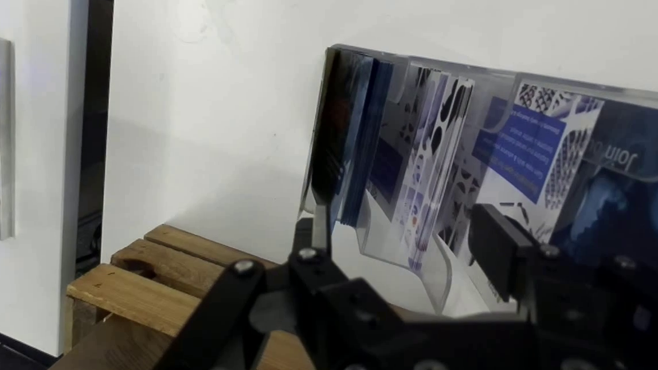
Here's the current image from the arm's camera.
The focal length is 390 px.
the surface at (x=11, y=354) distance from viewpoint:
1832 mm.
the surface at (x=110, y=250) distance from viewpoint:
507 mm.
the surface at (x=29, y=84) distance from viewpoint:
441 mm.
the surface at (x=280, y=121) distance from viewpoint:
403 mm.
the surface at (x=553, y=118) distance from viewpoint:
174 mm.
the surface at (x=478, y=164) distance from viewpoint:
229 mm.
